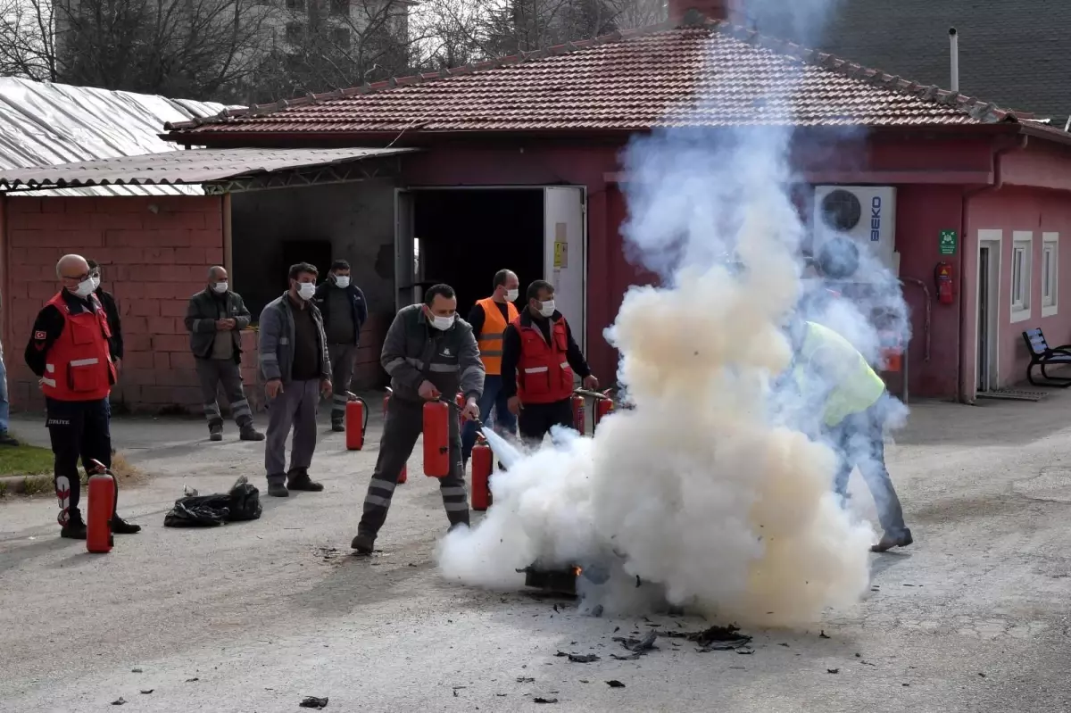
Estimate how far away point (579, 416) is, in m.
11.375
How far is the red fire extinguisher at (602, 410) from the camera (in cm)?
1091.4
